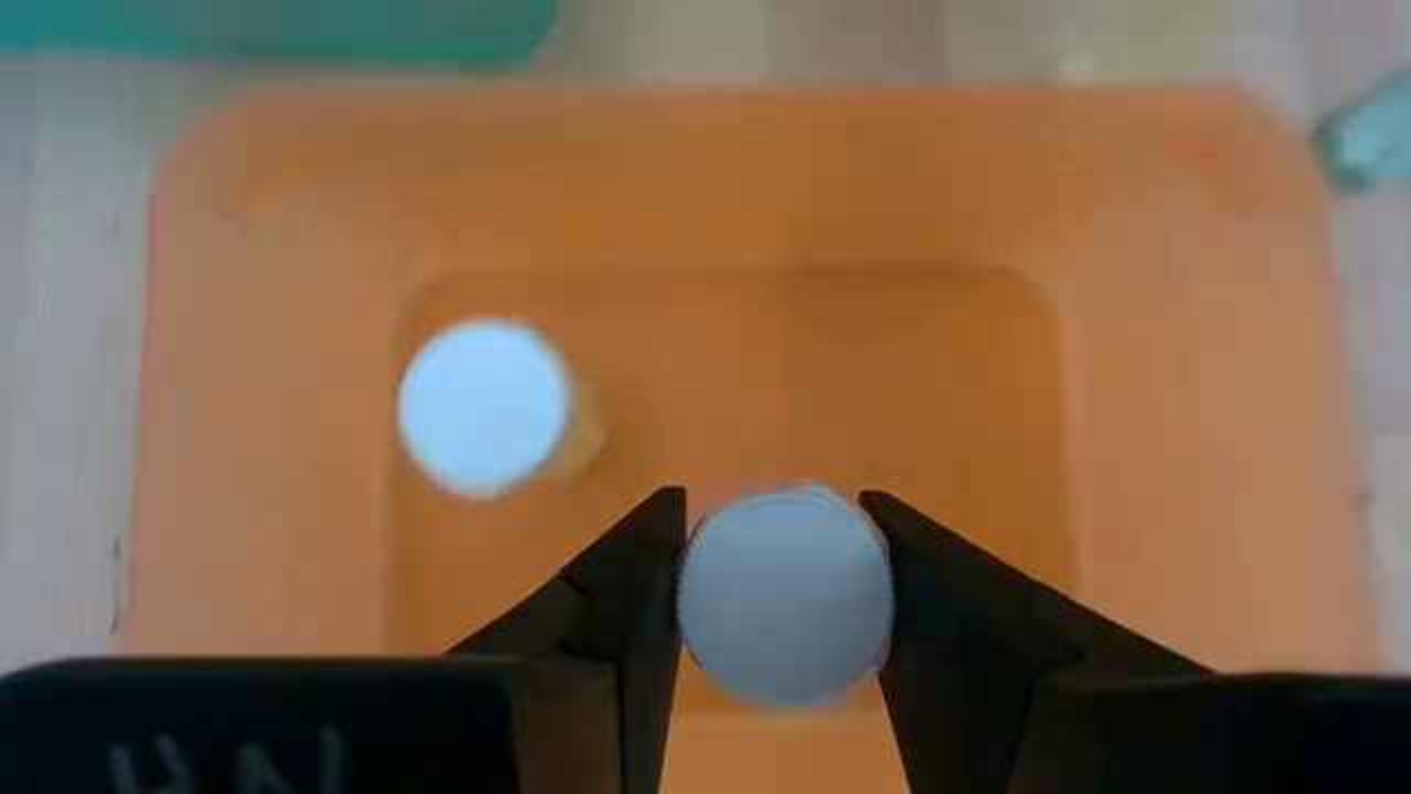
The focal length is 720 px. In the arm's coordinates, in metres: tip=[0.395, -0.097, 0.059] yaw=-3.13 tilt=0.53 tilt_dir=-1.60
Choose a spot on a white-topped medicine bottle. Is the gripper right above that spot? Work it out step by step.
White-topped medicine bottle: at (785, 601)
Spot straight below the gripper: (777, 529)
Error right in the picture ≈ -0.002 m
Error up in the picture ≈ -0.008 m
Picture right, in the arm's axes = (cos(yaw), sin(yaw)) = (cos(-3.13), sin(-3.13)) = (-1.000, -0.012)
Picture up, in the arm's axes = (-sin(yaw), cos(yaw)) = (0.012, -1.000)
Move = error right · picture right + error up · picture up = -0.002 · (-1.000, -0.012) + (-0.008) · (0.012, -1.000) = (0.002, 0.008) m
Target = tip + move = (0.395, -0.097) + (0.002, 0.008) = (0.397, -0.089) m
Distance to move = √(0.002² + 0.008²) = 0.008 m
Lined up (within 0.02 m)? 0.008 < 0.02, so yes
